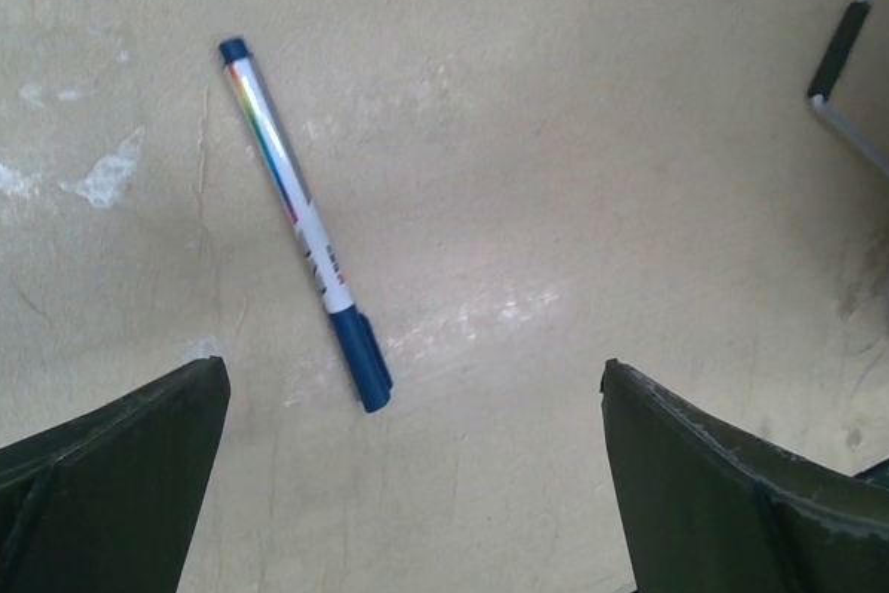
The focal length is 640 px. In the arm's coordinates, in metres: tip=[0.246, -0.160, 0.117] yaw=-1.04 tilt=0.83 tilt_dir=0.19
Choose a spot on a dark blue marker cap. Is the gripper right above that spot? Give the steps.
Dark blue marker cap: pixel (235, 52)
Where the gripper would land: (331, 317)
Gap right in the image ≈ -0.032 m
Gap up in the image ≈ 0.091 m
Image right, in the arm's axes = (cos(yaw), sin(yaw)) = (cos(-1.04), sin(-1.04)) = (0.506, -0.862)
Image up, in the arm's axes = (-sin(yaw), cos(yaw)) = (0.862, 0.506)
Move = gap right · image right + gap up · image up = -0.032 · (0.506, -0.862) + 0.091 · (0.862, 0.506) = (0.062, 0.074) m
Goal = tip + move = (0.246, -0.160) + (0.062, 0.074) = (0.308, -0.086) m
Distance to move = √(0.062² + 0.074²) = 0.097 m
Lined up (within 0.02 m)? 0.097 ≥ 0.02, so no
